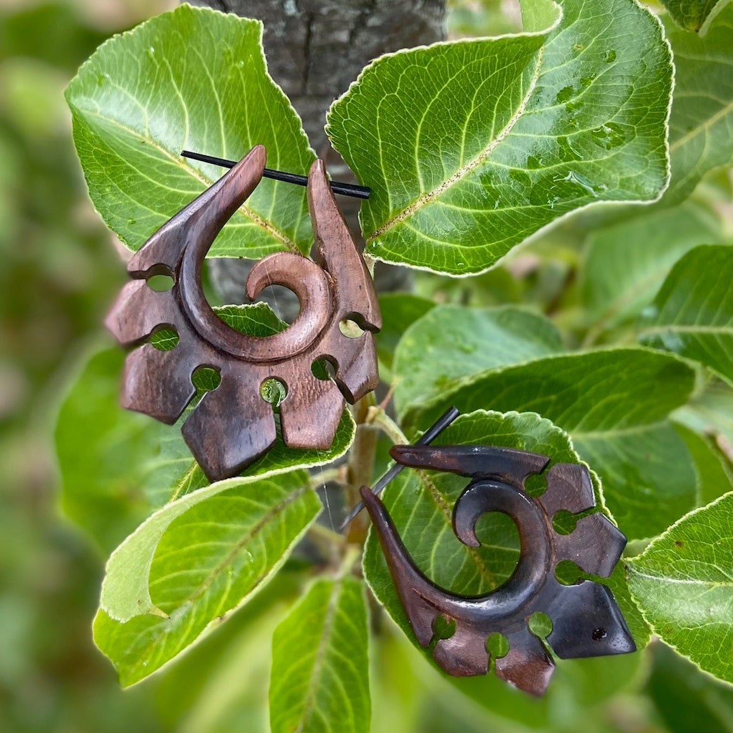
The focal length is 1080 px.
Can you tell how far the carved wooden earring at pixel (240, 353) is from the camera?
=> Approximately 6.0 inches
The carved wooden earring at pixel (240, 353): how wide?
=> Approximately 1.5 inches
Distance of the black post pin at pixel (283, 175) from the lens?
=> Approximately 6.7 inches
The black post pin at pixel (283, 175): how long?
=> Approximately 1.2 inches
